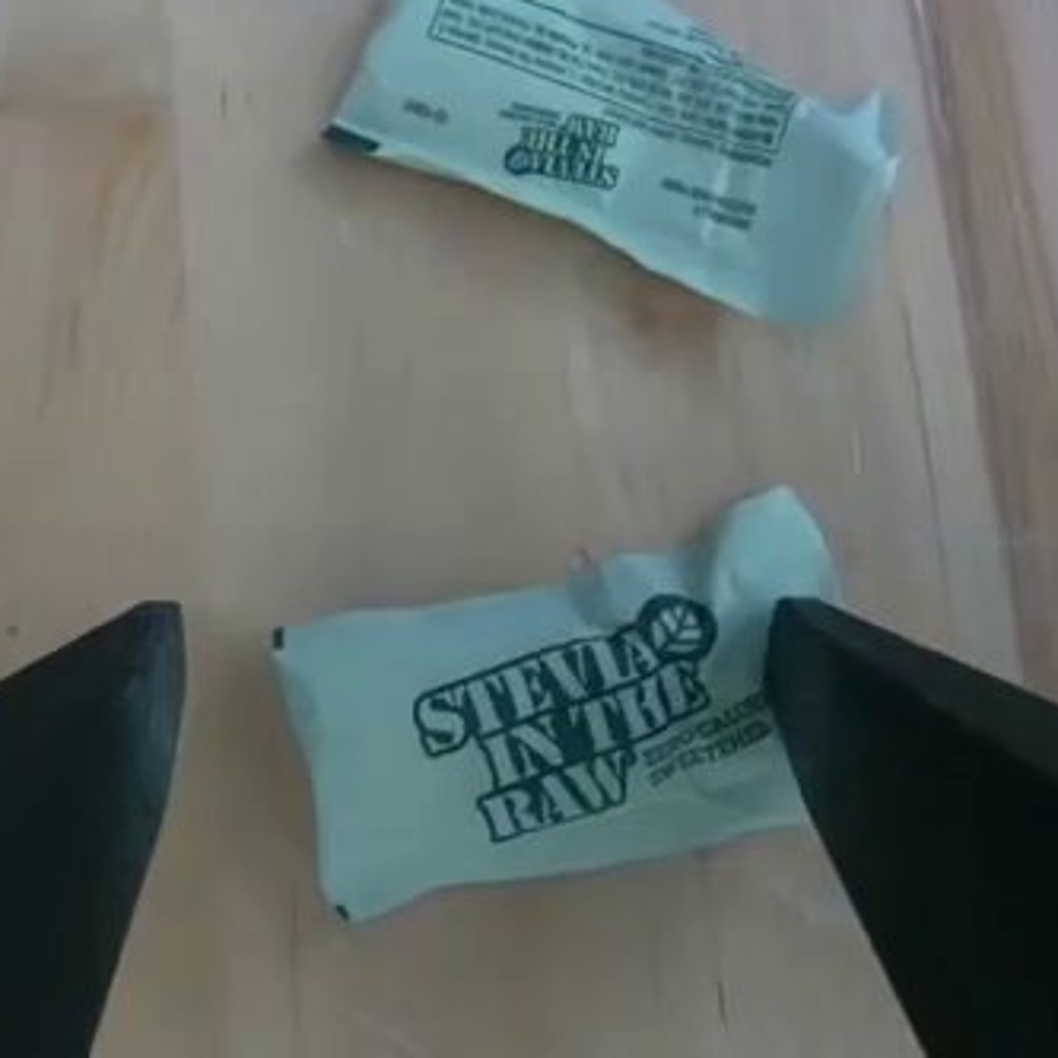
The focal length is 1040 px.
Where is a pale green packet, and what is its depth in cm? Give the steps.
Pixel: (535, 722)
Opposite edges: (311, 779), (760, 663)
Span in the image = sqrt((760 - 311)^2 + (779 - 663)^2) = 464 px
True span: about 4.8 cm
Distance from the camera = focal length * true span / span in the image = 1040 * 4.8 / 464 = 10.8 cm
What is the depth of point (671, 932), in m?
0.11
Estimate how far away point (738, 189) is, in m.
0.11
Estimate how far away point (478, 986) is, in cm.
10.9
